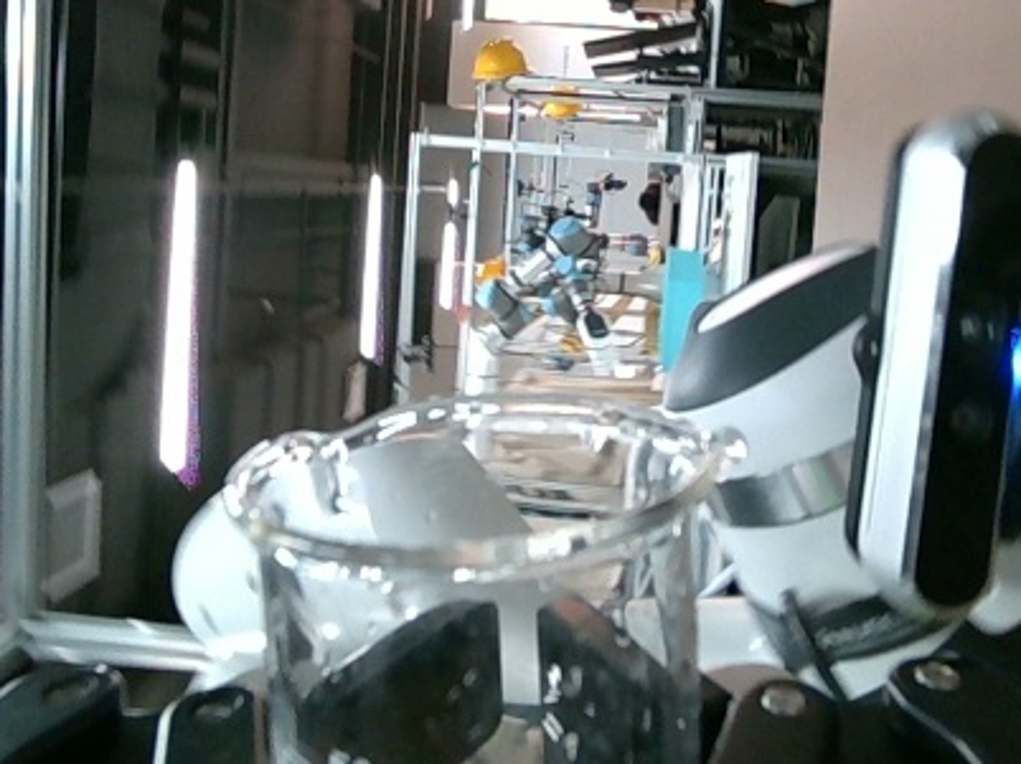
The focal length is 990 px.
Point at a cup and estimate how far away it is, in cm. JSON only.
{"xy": [478, 585], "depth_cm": 10.2}
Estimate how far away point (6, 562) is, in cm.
143.3
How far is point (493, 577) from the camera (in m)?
0.101
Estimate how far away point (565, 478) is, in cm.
13.6
